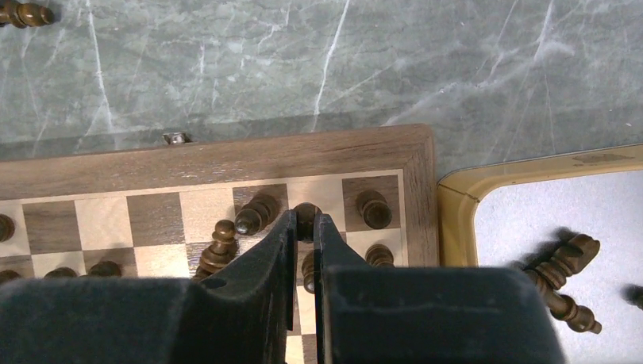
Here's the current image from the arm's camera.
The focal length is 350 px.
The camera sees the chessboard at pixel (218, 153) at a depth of 0.191 m.
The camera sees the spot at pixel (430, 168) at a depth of 0.190 m.
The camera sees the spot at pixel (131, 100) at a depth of 0.213 m.
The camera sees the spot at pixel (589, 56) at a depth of 0.206 m.
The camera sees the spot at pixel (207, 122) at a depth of 0.214 m.
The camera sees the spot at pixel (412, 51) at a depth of 0.207 m.
